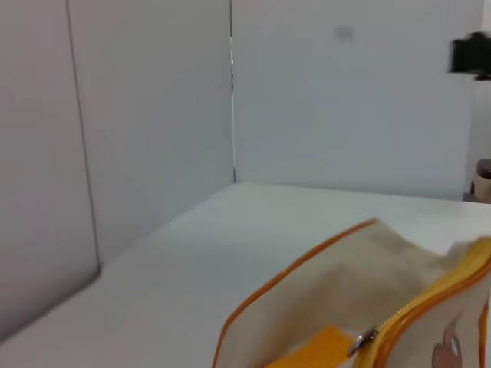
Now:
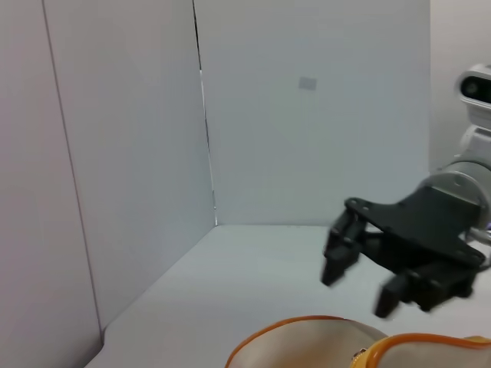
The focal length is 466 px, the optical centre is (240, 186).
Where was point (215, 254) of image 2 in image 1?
[228, 208]
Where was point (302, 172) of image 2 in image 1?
[328, 132]
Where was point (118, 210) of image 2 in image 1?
[126, 143]
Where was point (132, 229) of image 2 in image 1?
[140, 166]
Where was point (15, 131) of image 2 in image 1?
[15, 32]
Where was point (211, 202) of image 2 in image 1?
[230, 158]
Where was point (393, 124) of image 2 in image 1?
[433, 84]
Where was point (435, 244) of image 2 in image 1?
moved
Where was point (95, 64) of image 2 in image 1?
out of view
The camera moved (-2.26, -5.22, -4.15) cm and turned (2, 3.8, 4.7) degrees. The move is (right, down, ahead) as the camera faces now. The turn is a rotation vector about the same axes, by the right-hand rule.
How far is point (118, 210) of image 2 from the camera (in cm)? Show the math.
Match in image 1: (126, 143)
Lens distortion: small
Corrected for the turn = (126, 143) rotated by (-2, -3.8, -4.7) degrees = (90, 170)
Shift in y = 170 - 210 = -40 px
Pixels from centre = 170 - 186 = -16 px
Depth = (focal length * move down - pixels from centre * move ahead) / shift = (466 * (-5.22) - (-16) * (-4.15)) / (-40) = (-2432.52 - 66.4) / (-40) = -2498.92 / (-40) = 62.5 cm
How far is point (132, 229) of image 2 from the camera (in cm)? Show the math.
Match in image 1: (140, 166)
Lens distortion: small
Corrected for the turn = (140, 166) rotated by (-2, -3.8, -4.7) degrees = (107, 192)
Shift in y = 192 - 229 = -37 px
Pixels from centre = 192 - 186 = 6 px
Depth = (focal length * move down - pixels from centre * move ahead) / shift = (466 * (-5.22) - 6 * (-4.15)) / (-37) = (-2432.52 - (-24.9)) / (-37) = -2407.62 / (-37) = 65.1 cm
